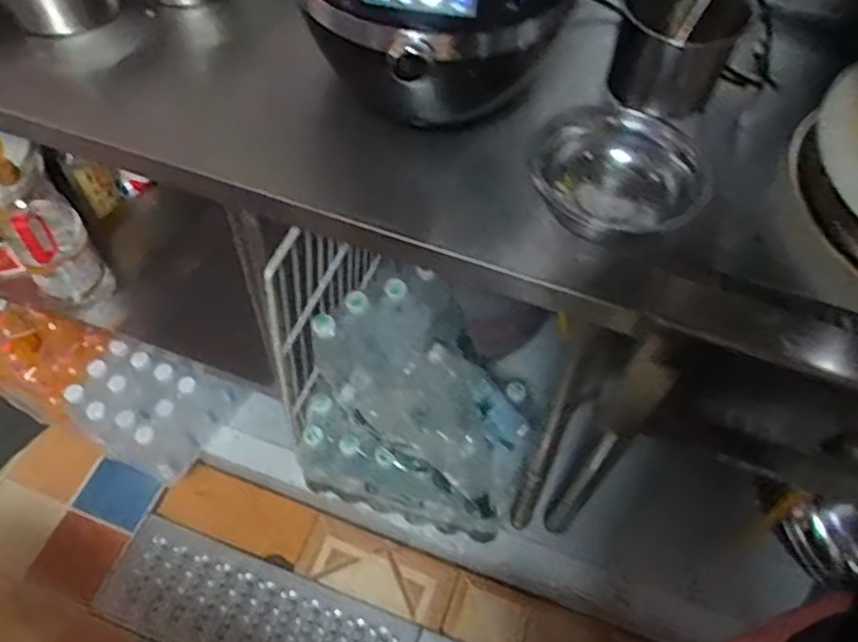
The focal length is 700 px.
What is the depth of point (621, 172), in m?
0.65
